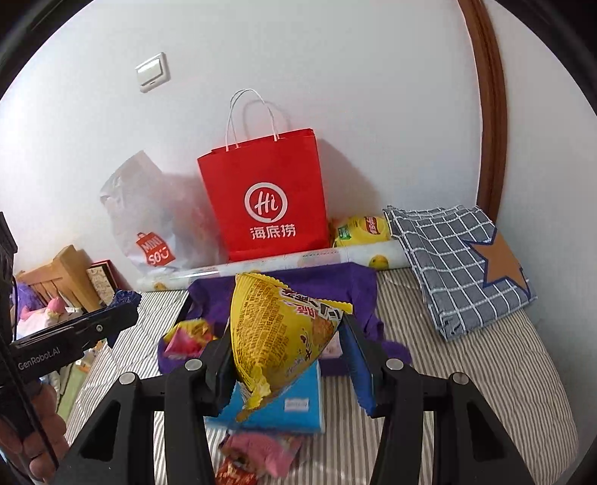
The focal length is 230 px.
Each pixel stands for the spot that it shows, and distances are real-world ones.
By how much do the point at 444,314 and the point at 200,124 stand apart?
2.003ft

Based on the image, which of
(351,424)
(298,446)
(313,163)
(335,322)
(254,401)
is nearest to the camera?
(254,401)

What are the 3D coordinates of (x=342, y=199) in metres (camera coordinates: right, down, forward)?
(0.107, -0.106, 0.559)

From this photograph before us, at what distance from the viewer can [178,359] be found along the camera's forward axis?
0.284m

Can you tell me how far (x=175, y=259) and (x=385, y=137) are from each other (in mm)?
554

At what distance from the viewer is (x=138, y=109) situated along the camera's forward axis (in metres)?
0.417

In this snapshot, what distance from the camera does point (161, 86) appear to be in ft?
1.289

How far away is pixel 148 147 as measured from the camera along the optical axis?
0.476 meters

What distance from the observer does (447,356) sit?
26.3 centimetres

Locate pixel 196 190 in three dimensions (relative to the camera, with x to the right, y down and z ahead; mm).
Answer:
(-259, -138, 544)

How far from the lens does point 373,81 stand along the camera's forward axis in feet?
1.311

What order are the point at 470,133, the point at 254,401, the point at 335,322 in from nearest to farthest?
the point at 254,401, the point at 335,322, the point at 470,133

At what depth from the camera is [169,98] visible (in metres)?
0.414

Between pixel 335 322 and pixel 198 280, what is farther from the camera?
pixel 198 280

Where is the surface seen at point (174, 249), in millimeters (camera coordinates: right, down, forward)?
(-277, 11, 469)

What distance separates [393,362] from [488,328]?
1.207ft

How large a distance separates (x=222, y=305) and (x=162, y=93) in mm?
521

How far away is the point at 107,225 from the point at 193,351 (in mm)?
628

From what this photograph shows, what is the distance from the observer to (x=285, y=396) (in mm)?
210

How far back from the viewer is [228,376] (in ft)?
0.248

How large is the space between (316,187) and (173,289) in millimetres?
402

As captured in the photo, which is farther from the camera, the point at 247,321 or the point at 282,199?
the point at 282,199

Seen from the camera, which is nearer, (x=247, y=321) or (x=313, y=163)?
(x=247, y=321)
